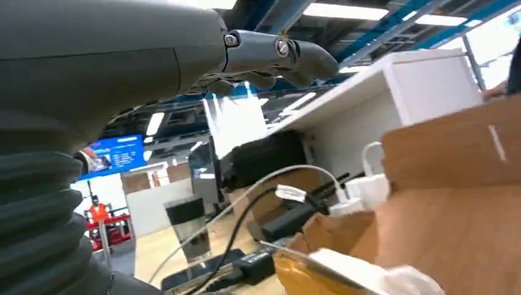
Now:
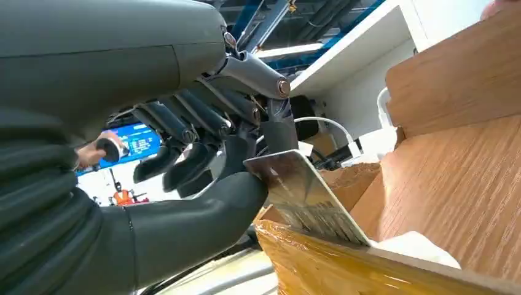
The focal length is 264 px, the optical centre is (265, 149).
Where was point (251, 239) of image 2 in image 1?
[244, 274]
